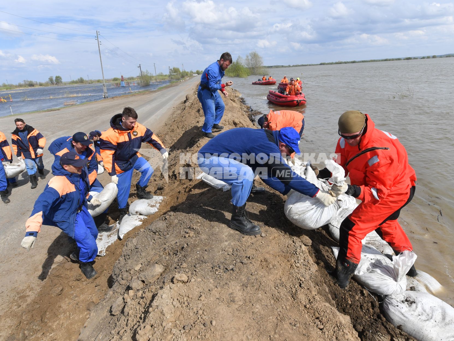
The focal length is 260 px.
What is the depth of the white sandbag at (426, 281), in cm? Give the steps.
Edge pixels: (416, 270), (440, 290)
Actual span ≈ 37.0 cm
Apparent span = √((440 − 416)² + (290 − 270)²) = 31 px
Distance = focal length × actual span / apparent span = 260 × 37.0 / 31 = 310.3 cm
